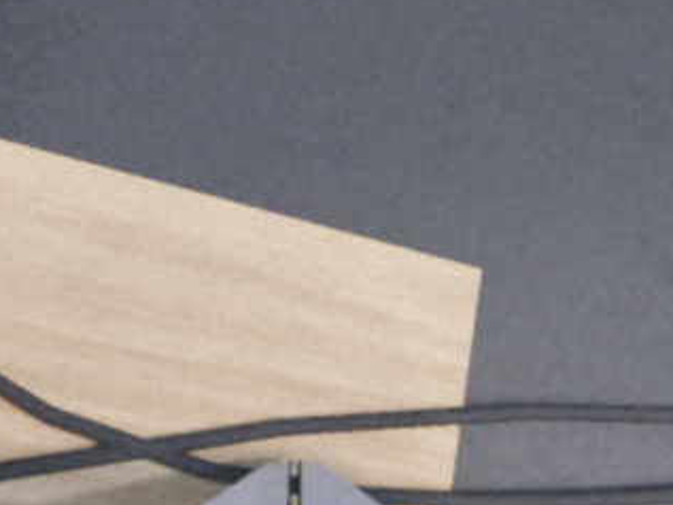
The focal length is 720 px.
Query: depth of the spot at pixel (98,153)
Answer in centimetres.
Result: 15.8 cm.
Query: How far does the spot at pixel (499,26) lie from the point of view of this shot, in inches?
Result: 7.7 in.
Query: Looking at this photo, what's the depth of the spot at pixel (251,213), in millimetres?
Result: 160 mm.
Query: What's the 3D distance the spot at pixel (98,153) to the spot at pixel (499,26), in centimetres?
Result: 10.9 cm.
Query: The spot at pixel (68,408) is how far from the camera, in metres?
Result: 0.138 m.
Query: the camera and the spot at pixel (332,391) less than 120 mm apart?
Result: Nope.
